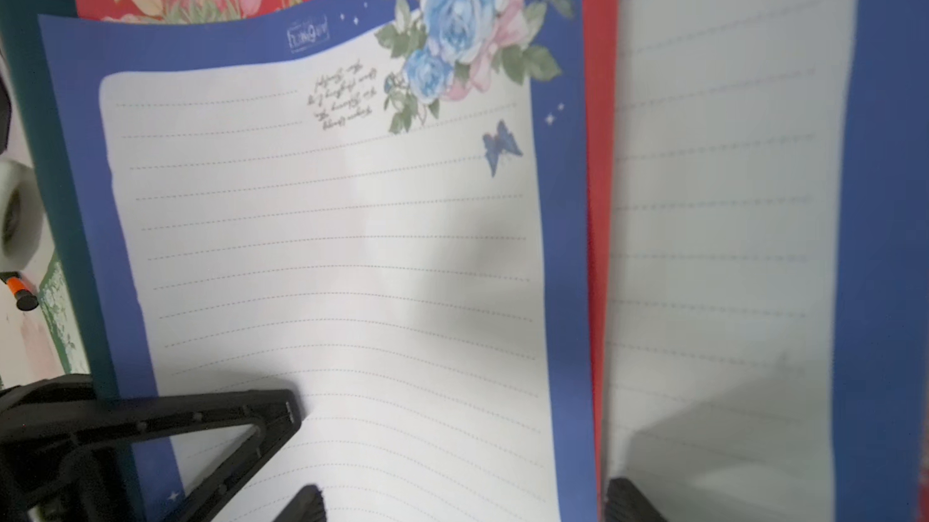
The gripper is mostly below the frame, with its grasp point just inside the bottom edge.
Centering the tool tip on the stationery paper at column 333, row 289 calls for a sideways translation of 1.7 inches left.
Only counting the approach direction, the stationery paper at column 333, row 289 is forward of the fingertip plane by 2.4 inches.
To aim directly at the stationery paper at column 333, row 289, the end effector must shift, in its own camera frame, up.
